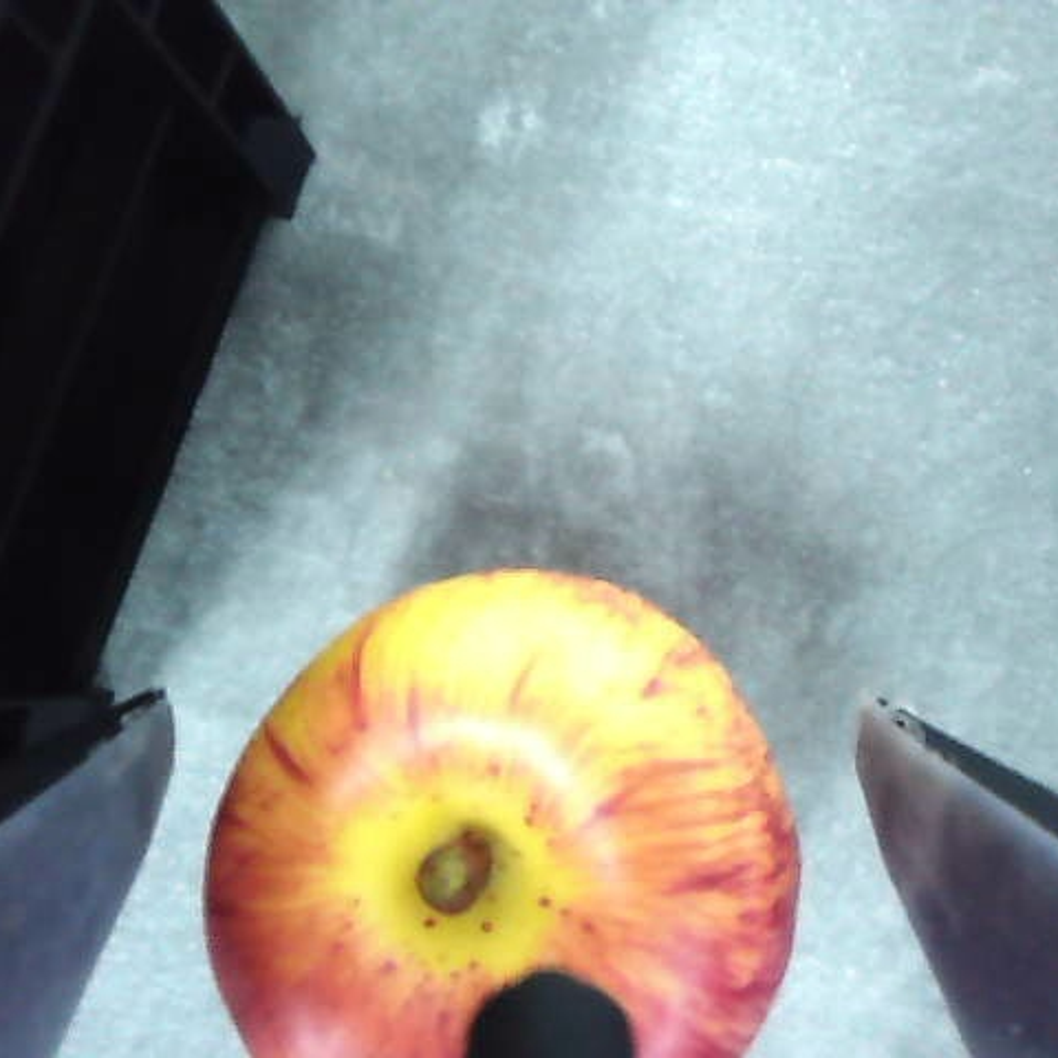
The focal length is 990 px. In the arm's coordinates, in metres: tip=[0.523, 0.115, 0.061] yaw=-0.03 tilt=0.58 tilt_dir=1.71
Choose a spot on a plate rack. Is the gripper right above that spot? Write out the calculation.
Plate rack: at (3, 375)
Going straight down, the gripper lands at: (537, 717)
Error right in the image ≈ -0.069 m
Error up in the image ≈ 0.043 m
Image right, in the arm's axes = (cos(yaw), sin(yaw)) = (cos(-0.03), sin(-0.03)) = (1.000, -0.030)
Image up, in the arm's axes = (-sin(yaw), cos(yaw)) = (0.030, 1.000)
Move = error right × image right + error up × image up = -0.069 × (1.000, -0.030) + 0.043 × (0.030, 1.000) = (-0.068, 0.045) m
New position = tip + move = (0.523, 0.115) + (-0.068, 0.045) = (0.455, 0.160) m
Distance to move = √((-0.068)² + 0.045²) = 0.082 m
Lined up (within 0.02 m)? 0.082 ≥ 0.02, so no
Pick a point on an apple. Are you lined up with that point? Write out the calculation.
Apple: at (503, 823)
Going straight down, the gripper lands at: (537, 717)
Error right in the image ≈ -0.001 m
Error up in the image ≈ -0.012 m
Image right, in the arm's axes = (cos(yaw), sin(yaw)) = (cos(-0.03), sin(-0.03)) = (1.000, -0.030)
Image up, in the arm's axes = (-sin(yaw), cos(yaw)) = (0.030, 1.000)
Move = error right × image right + error up × image up = -0.001 × (1.000, -0.030) + (-0.012) × (0.030, 1.000) = (-0.001, -0.012) m
New position = tip + move = (0.523, 0.115) + (-0.001, -0.012) = (0.522, 0.103) m
Distance to move = √((-0.001)² + (-0.012)²) = 0.012 m
Lined up (within 0.02 m)? 0.012 < 0.02, so yes
